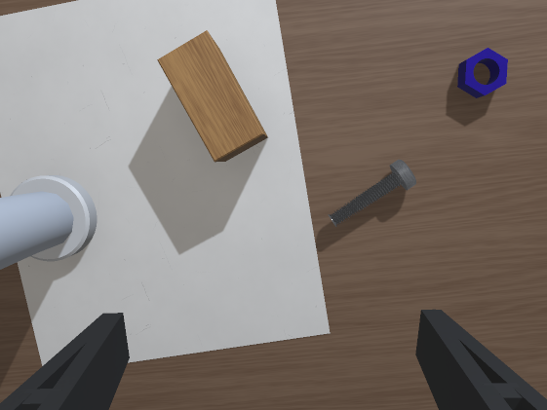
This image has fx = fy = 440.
Input: what depth is the nut at x=493, y=66 at
I need it in meters.
Output: Roughly 0.427 metres.
Input: What's the spatial distance between the bolt at x=376, y=190 and the nut at x=493, y=66 (meters)?
Output: Roughly 0.163 metres.
Input: Please report the distance between the lens and the bolt at x=376, y=190. I need it in meters.
Output: Roughly 0.436 metres.
Input: For pixel x=46, y=20 and the block at x=213, y=97, whose distance to the camera is larger?
Output: Pixel x=46, y=20.
